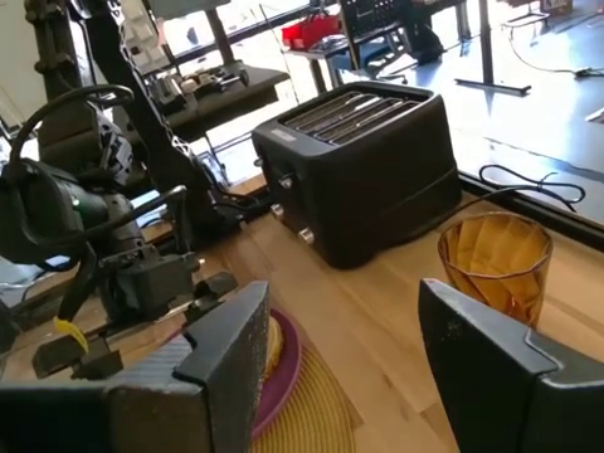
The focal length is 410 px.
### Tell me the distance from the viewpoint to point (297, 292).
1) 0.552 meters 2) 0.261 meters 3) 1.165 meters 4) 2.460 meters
1

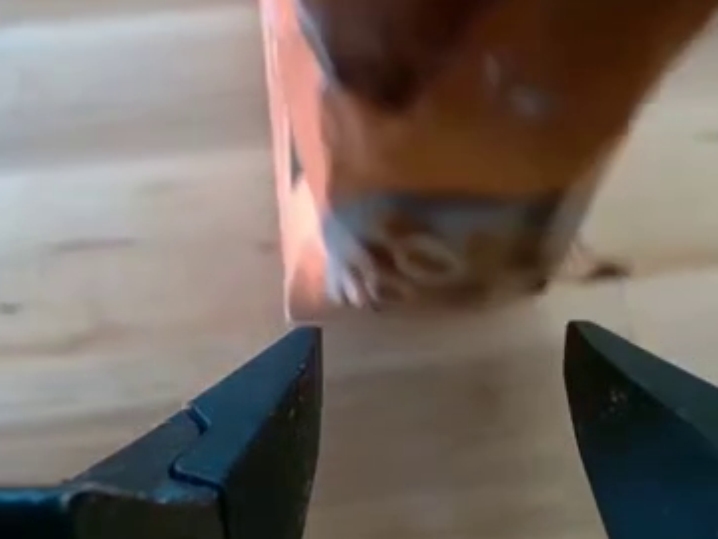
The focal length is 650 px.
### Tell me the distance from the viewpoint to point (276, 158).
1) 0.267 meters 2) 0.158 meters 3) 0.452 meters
2

